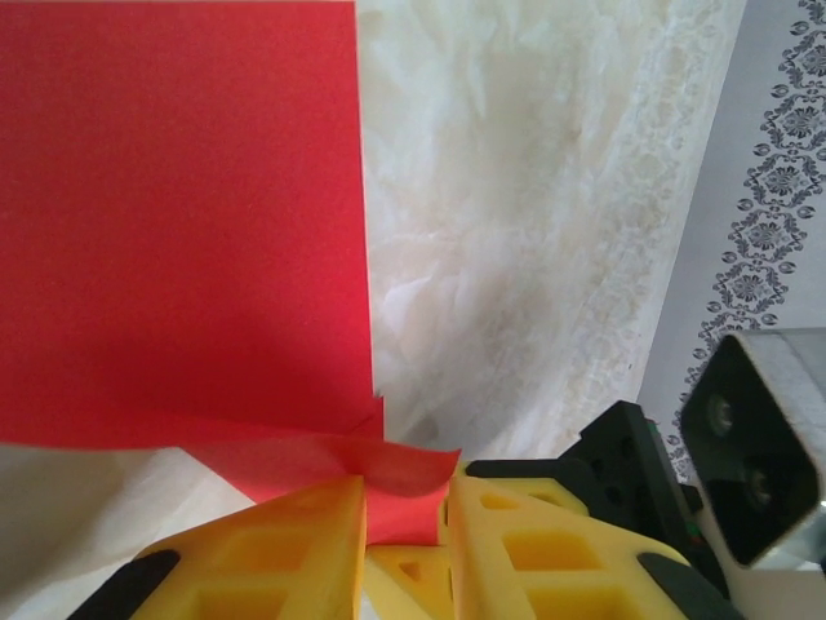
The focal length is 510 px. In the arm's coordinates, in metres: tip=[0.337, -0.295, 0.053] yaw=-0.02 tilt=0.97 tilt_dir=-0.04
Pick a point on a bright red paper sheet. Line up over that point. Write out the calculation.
Bright red paper sheet: at (185, 261)
Spot straight below the gripper: (384, 486)
Gap right in the picture ≈ -0.014 m
Gap up in the picture ≈ 0.044 m
Picture right, in the arm's axes = (cos(yaw), sin(yaw)) = (cos(-0.02), sin(-0.02)) = (1.000, -0.020)
Picture up, in the arm's axes = (-sin(yaw), cos(yaw)) = (0.020, 1.000)
Move = gap right × picture right + gap up × picture up = -0.014 × (1.000, -0.020) + 0.044 × (0.020, 1.000) = (-0.013, 0.044) m
Goal = tip + move = (0.337, -0.295) + (-0.013, 0.044) = (0.324, -0.251) m
Length of the move = √((-0.013)² + 0.044²) = 0.046 m
Lined up to begin with (within 0.02 m)? 0.046 ≥ 0.02, so no
